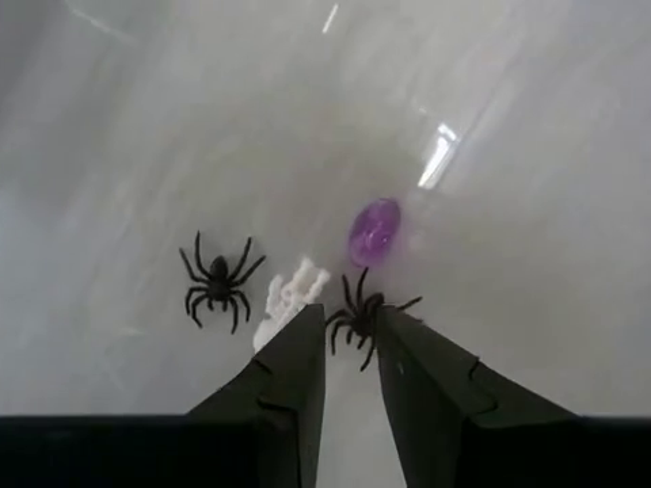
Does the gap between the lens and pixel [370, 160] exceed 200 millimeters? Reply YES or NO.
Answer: NO
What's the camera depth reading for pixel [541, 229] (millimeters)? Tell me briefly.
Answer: From where the picture was taken, pixel [541, 229] is about 148 millimeters away.
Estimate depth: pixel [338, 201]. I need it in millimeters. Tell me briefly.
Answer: Pixel [338, 201] appears at a camera distance of 146 millimeters.
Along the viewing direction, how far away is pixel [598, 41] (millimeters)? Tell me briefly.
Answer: The estimated depth of pixel [598, 41] from the camera is 139 millimeters.
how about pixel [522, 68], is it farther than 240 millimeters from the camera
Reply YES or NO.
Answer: NO
